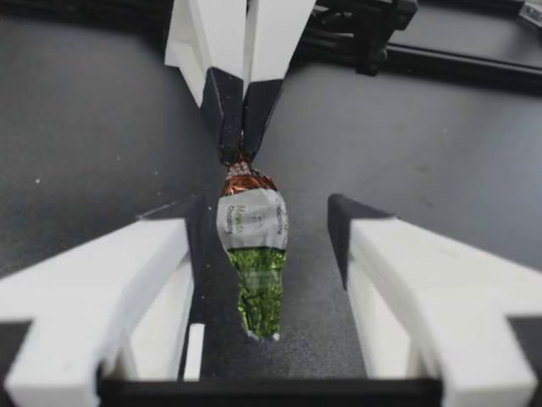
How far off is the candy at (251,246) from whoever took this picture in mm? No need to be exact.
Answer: 140mm
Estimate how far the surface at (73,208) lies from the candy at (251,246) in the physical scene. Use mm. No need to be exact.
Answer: 294mm
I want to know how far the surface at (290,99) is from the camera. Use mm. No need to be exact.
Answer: 521mm
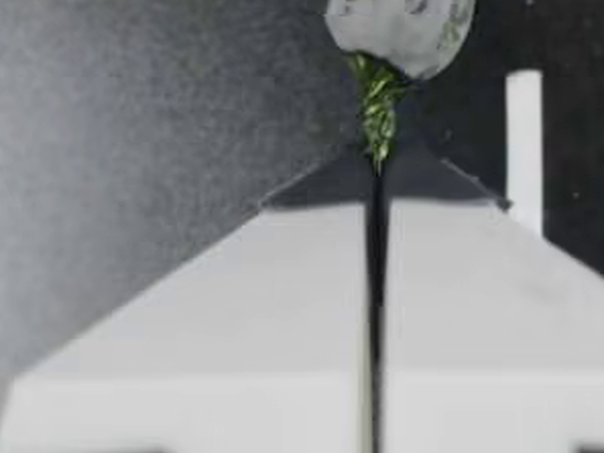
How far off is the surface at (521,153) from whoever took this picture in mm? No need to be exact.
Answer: 347mm
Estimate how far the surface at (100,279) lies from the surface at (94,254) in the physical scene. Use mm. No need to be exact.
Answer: 7mm
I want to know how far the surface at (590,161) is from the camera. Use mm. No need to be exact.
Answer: 344mm
